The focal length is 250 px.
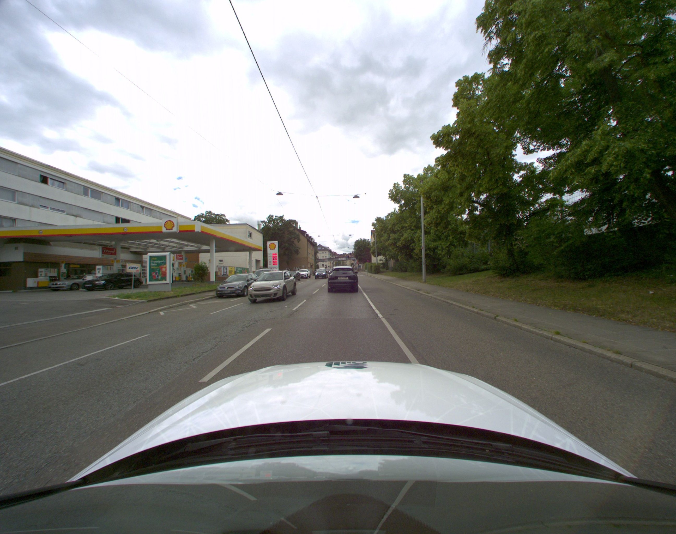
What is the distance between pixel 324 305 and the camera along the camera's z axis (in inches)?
419

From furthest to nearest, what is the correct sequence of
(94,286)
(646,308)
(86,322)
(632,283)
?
(94,286)
(86,322)
(632,283)
(646,308)

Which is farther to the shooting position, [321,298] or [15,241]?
[15,241]

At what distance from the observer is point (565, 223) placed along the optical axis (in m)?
10.9

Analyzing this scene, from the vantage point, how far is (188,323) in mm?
7807

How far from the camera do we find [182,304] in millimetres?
12679

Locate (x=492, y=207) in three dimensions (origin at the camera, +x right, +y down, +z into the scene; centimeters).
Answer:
(857, -326, 1444)

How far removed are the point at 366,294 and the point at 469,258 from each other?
11.7 m

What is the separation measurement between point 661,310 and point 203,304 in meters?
15.8

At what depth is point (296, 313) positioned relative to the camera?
8790 millimetres

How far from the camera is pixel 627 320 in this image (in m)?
5.73

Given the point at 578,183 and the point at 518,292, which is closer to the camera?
the point at 578,183

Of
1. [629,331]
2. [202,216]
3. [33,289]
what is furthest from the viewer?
[202,216]

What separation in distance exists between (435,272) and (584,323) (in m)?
21.0

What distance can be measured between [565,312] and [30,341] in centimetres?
1444

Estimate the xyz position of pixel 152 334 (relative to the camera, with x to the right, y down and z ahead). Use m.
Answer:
(-4.91, 1.76, 6.55)

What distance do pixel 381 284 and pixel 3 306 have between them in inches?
857

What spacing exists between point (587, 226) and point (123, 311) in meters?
18.2

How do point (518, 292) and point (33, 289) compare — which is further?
point (33, 289)

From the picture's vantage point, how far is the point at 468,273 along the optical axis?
2016 centimetres

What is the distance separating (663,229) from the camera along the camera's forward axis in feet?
26.7

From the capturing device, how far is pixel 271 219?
221 ft

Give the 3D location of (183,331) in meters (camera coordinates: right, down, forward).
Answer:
(-4.27, 1.74, 6.78)
